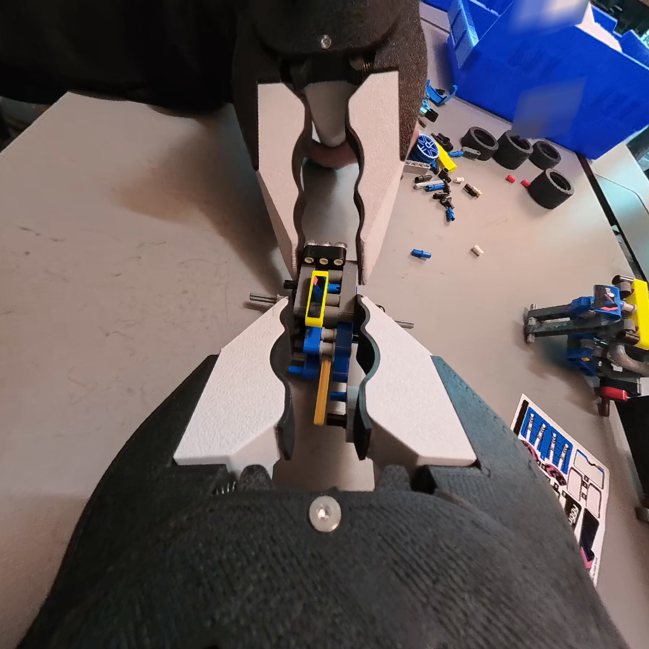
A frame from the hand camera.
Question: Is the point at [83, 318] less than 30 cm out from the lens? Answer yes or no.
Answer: yes

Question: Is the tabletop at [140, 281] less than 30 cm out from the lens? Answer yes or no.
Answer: yes

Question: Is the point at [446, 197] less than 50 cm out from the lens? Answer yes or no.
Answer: yes

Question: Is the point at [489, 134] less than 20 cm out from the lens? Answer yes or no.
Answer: no

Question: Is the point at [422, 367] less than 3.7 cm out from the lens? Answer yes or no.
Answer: no

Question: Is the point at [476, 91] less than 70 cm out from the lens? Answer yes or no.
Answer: yes

